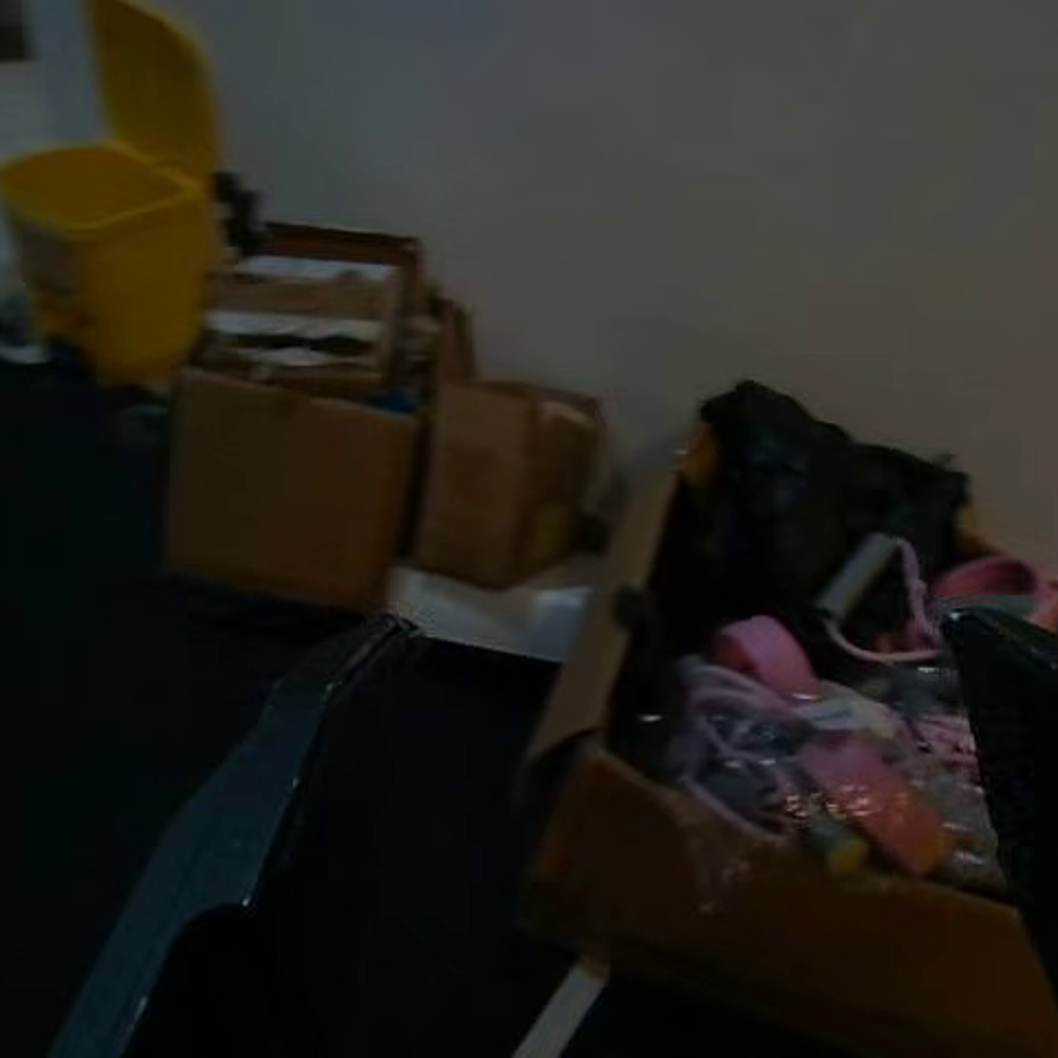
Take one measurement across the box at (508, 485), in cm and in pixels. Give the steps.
Actual span ≈ 18.0 cm
Opposite edges: (427, 473), (580, 497)
Span in pixels = √((580 - 427)² + (497 - 473)²) = 155 px
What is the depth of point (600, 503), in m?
1.13
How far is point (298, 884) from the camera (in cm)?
7.2
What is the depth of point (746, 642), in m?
0.72
